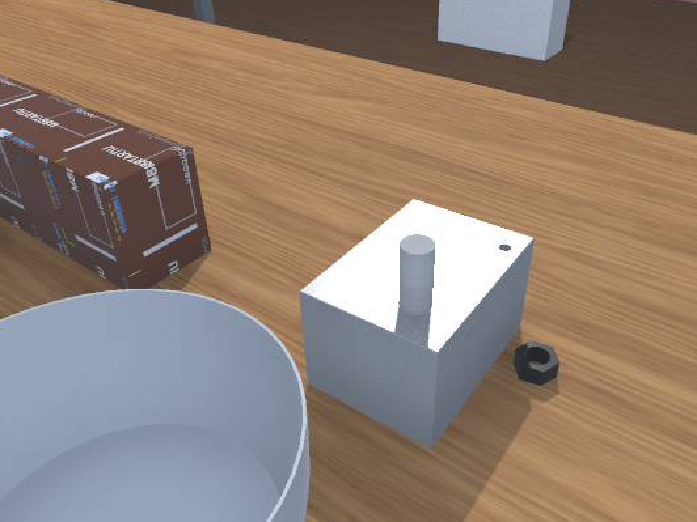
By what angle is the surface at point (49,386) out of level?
81°.
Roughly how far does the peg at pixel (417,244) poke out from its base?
3.1 centimetres.
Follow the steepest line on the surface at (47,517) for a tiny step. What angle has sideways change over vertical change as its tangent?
90°.
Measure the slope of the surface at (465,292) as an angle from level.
0°.
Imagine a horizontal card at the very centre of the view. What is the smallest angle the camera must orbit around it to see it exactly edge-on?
36°.
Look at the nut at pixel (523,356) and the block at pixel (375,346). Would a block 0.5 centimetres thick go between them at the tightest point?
Yes.
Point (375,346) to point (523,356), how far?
8.7 centimetres.
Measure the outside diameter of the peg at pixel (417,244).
1.4 centimetres.
